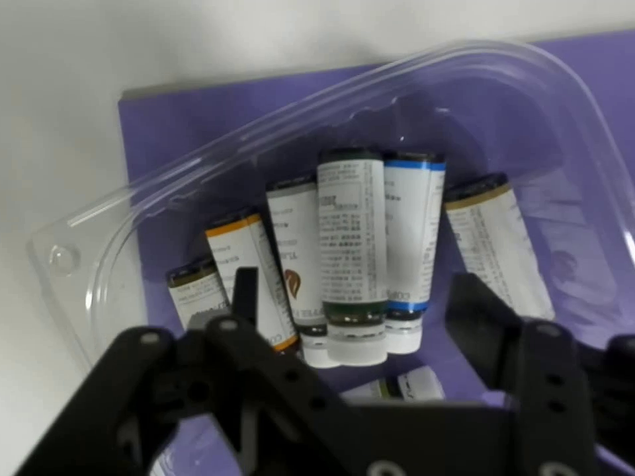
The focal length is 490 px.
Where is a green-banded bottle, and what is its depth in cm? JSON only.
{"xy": [352, 231], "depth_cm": 18.2}
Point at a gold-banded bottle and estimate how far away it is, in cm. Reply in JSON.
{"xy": [499, 247], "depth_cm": 17.5}
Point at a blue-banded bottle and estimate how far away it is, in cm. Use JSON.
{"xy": [413, 231], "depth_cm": 17.9}
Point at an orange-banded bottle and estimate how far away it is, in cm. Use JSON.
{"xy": [236, 248], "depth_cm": 19.3}
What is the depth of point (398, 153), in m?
0.176
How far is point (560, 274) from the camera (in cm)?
19.2
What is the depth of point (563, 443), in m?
0.075
